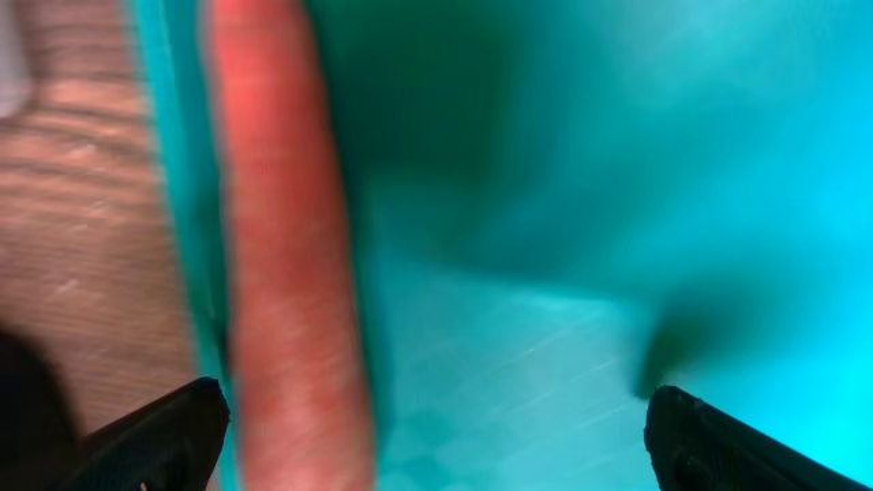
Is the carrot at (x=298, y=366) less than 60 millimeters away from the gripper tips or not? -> Yes.
